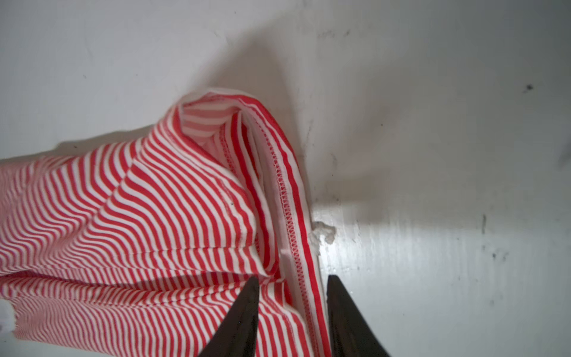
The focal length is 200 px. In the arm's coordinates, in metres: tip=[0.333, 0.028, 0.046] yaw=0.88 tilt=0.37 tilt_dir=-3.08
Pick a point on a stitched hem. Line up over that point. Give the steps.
Stitched hem: pixel (296, 235)
Going straight down, the gripper lands at: (303, 246)
Offset right in the image ≈ -0.004 m
Offset up in the image ≈ 0.006 m
Image right, in the arm's axes = (cos(yaw), sin(yaw)) = (cos(0.88), sin(0.88)) = (0.637, 0.771)
Image up, in the arm's axes = (-sin(yaw), cos(yaw)) = (-0.771, 0.637)
Move = offset right · image right + offset up · image up = -0.004 · (0.637, 0.771) + 0.006 · (-0.771, 0.637) = (-0.007, 0.001) m
New position = tip + move = (0.333, 0.028) + (-0.007, 0.001) = (0.326, 0.029) m
Length of the move = √((-0.007)² + 0.001²) = 0.007 m
Lined up to begin with (within 0.02 m)? 0.007 < 0.02, so yes
